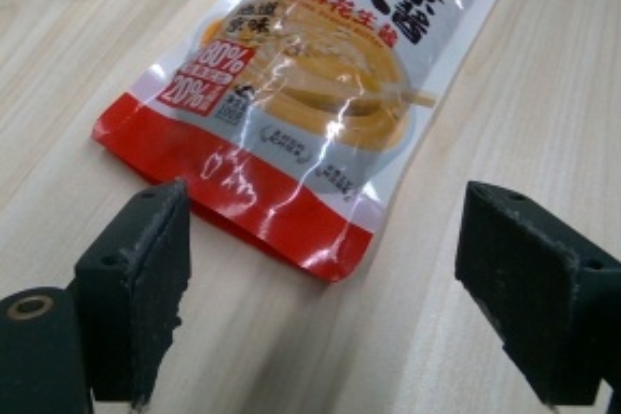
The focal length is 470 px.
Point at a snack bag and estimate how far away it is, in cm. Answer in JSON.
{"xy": [279, 113], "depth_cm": 14.4}
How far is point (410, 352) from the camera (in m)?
0.14
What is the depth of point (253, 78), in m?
0.15
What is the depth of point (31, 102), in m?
0.16
